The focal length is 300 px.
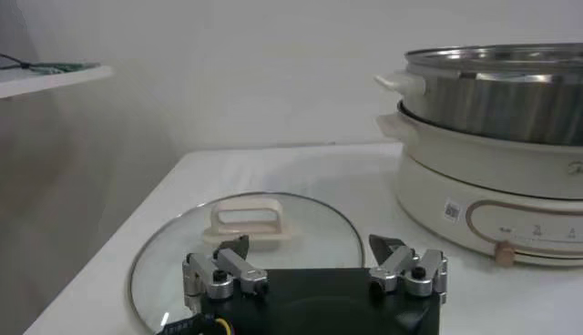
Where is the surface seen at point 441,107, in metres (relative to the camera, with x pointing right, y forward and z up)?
(0.163, 0.330, 0.069)

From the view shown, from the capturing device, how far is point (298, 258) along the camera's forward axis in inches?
14.37

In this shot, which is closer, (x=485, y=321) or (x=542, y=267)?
(x=485, y=321)

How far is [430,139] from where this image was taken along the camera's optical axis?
35.3 centimetres

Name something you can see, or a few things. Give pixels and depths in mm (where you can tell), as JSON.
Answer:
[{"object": "shiny steamer", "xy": [510, 91], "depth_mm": 271}, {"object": "glass cover", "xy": [284, 255]}]

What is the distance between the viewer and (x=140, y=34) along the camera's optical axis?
2.046ft

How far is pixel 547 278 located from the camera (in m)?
0.32

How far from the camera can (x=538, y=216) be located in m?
0.30

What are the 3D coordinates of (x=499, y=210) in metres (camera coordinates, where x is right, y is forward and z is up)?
(0.218, 0.315, -0.043)

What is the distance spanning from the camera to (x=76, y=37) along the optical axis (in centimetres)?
62.5

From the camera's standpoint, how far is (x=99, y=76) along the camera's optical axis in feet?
1.69

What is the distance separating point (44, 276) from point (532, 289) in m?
1.17

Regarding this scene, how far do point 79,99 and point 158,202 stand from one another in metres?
0.38

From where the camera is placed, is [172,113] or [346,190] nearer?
[346,190]

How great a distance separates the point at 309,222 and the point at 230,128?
0.37 meters

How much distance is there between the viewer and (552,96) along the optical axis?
25.7 cm

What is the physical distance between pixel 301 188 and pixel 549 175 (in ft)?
1.11

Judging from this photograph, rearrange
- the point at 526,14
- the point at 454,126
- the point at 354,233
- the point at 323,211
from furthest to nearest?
the point at 526,14, the point at 323,211, the point at 354,233, the point at 454,126
